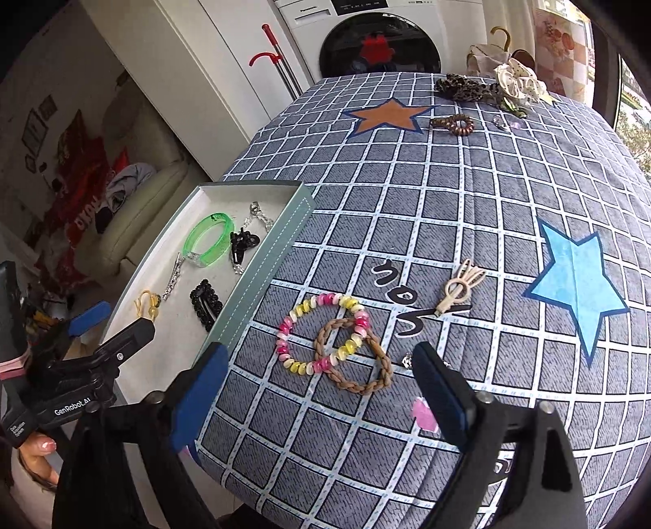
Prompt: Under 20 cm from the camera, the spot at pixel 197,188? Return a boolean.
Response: False

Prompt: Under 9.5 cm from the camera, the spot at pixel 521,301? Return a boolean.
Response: False

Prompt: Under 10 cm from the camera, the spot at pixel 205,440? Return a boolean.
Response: False

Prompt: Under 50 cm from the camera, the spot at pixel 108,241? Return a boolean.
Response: False

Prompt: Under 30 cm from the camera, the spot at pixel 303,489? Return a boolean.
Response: True

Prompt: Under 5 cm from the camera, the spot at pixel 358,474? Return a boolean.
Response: False

